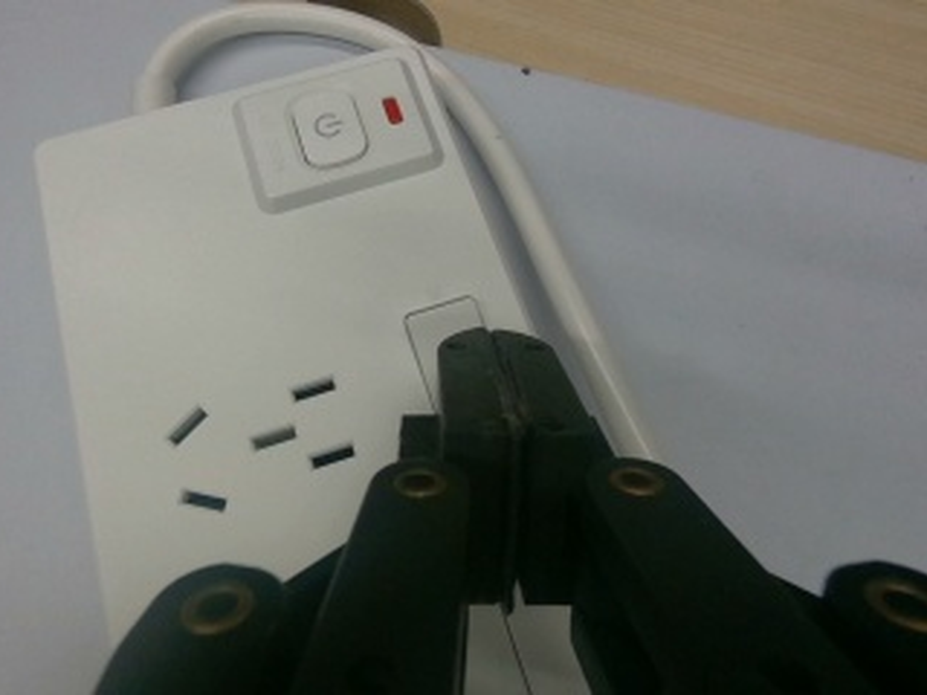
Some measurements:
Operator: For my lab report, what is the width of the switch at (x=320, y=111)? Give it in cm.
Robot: 1.2
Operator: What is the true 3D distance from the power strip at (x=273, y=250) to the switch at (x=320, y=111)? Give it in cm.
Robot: 3.2
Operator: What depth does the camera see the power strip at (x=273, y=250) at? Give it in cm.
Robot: 12.2
